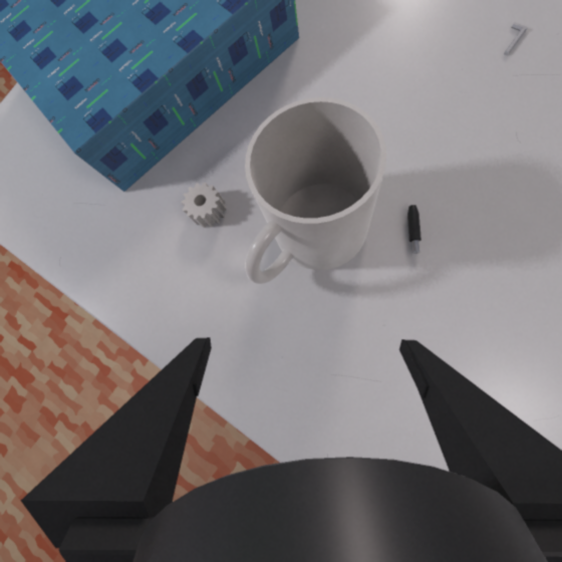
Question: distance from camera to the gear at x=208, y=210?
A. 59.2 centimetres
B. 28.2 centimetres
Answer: B

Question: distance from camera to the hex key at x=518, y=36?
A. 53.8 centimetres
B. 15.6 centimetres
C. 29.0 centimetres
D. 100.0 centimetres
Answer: C

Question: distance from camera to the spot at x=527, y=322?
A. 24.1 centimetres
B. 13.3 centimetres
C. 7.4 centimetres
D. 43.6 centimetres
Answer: A

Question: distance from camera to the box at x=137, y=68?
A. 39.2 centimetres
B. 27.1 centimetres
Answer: B

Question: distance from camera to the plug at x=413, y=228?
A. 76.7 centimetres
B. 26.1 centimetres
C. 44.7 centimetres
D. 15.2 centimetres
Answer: B

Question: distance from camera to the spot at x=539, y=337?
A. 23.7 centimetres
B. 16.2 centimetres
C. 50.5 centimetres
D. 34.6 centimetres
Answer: A

